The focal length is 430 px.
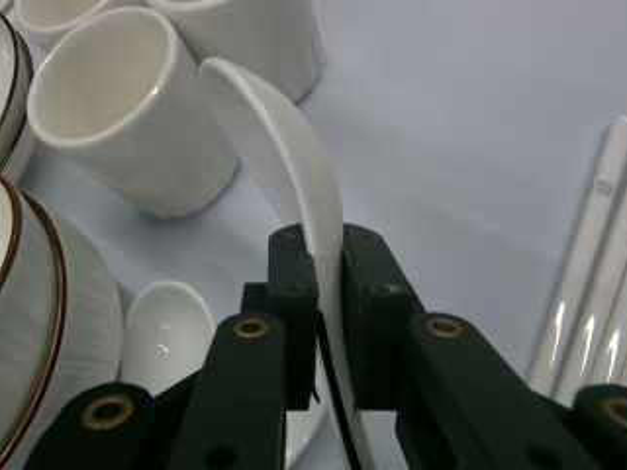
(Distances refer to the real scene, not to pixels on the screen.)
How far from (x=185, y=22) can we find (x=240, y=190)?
73 mm

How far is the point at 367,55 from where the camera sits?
209mm

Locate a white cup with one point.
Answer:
(116, 108)

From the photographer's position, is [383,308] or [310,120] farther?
[310,120]

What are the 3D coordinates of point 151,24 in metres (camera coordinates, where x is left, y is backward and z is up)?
(0.061, -0.155, 0.079)

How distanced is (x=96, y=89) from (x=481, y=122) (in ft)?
0.537

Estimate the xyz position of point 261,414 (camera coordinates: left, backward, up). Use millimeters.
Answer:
(6, -52, -22)

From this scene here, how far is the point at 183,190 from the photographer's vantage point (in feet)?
0.577

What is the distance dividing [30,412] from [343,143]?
0.152 m

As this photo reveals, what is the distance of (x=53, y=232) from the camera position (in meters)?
0.130

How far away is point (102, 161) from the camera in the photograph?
14.5cm

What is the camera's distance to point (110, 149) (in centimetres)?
14.0

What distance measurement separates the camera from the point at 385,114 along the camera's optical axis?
0.639ft

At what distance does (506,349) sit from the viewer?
0.149 m

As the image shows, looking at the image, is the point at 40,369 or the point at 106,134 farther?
the point at 106,134

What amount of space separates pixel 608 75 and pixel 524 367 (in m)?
0.123

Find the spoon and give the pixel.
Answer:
[265,128]

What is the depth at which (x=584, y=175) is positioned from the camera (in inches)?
6.52

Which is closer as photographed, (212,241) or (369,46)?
(212,241)
